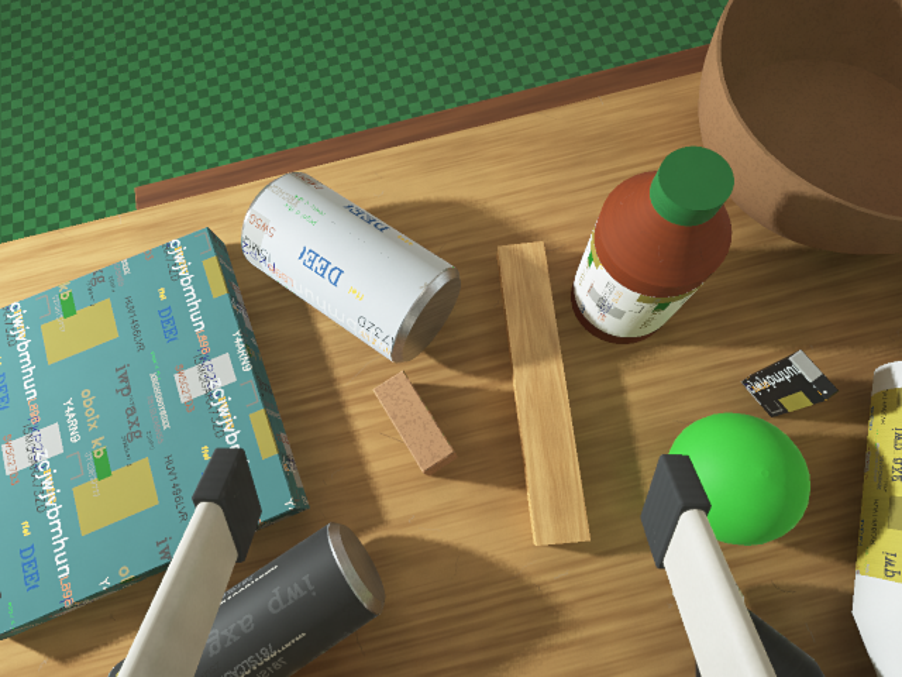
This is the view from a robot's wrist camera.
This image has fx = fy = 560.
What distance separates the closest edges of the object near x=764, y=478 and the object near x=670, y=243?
5.7 cm.

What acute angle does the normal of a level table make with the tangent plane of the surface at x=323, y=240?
84°.

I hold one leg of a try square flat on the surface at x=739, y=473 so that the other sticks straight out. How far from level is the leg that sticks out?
70°.

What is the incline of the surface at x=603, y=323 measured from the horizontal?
90°.

